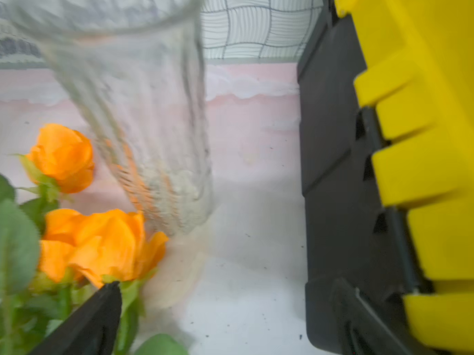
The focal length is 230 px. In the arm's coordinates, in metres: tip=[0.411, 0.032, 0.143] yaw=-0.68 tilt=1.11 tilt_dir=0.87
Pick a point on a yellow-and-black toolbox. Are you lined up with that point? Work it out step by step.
Yellow-and-black toolbox: at (450, 140)
Where the gripper would land if it went straight down: (218, 321)
Gap right in the image: about 0.085 m
Gap up in the image: about 0.044 m
Image right, in the arm's axes = (cos(yaw), sin(yaw)) = (cos(-0.68), sin(-0.68)) = (0.778, -0.629)
Image up, in the arm's axes = (-sin(yaw), cos(yaw)) = (0.629, 0.778)
Move = gap right * image right + gap up * image up = 0.085 * (0.778, -0.629) + 0.044 * (0.629, 0.778) = (0.094, -0.019) m
New position = tip + move = (0.411, 0.032) + (0.094, -0.019) = (0.505, 0.013) m
Distance to move = sqrt(0.094^2 + (-0.019)^2) = 0.096 m
Lined up (within 0.02 m)? 0.096 >= 0.02, so no
